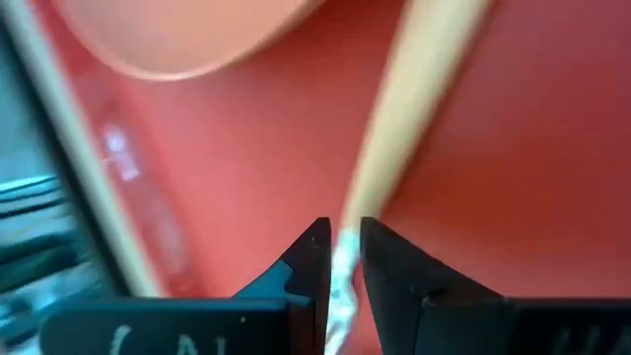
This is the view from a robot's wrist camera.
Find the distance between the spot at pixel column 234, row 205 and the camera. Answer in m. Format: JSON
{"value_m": 0.169}
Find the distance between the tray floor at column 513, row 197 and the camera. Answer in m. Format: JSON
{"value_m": 0.092}
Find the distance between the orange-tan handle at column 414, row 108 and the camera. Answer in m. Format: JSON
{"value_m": 0.098}
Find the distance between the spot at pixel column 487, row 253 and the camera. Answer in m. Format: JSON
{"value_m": 0.100}
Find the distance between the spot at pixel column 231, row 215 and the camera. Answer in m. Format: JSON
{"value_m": 0.172}
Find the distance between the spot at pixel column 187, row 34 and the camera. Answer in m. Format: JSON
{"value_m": 0.153}
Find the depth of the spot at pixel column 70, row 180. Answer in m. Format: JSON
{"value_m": 0.283}
